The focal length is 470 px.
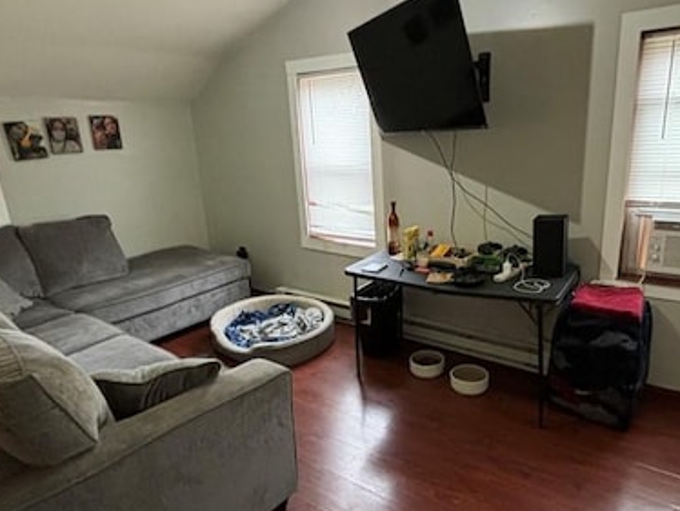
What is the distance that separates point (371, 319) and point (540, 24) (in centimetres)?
197

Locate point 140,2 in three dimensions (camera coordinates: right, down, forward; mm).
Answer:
(-1185, -1532, 3021)

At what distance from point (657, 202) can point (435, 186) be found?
1257mm

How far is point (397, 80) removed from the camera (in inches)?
103

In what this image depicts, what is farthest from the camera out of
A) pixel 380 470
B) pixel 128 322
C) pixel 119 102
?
pixel 119 102

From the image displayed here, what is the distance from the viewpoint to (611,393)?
2142mm

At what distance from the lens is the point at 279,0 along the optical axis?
11.2ft

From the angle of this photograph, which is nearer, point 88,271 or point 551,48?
point 551,48

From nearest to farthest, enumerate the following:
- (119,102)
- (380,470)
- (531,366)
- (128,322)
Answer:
(380,470)
(531,366)
(128,322)
(119,102)

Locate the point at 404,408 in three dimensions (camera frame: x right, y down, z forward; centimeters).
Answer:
(37, 85, 254)

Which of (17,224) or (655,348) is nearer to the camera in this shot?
(655,348)

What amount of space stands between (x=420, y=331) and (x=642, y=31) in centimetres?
216

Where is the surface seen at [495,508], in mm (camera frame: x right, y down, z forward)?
(634, 1019, 1793)

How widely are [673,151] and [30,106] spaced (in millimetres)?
4230

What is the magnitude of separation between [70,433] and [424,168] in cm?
239

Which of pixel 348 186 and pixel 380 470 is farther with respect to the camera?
pixel 348 186

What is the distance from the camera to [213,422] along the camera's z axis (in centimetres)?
154

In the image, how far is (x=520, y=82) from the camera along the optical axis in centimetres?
251

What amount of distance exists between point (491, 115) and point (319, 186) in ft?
4.95

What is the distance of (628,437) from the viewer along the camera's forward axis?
2.10 meters

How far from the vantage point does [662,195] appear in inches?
87.8

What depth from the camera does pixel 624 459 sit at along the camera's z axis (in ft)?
6.48

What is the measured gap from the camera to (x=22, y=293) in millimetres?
3332
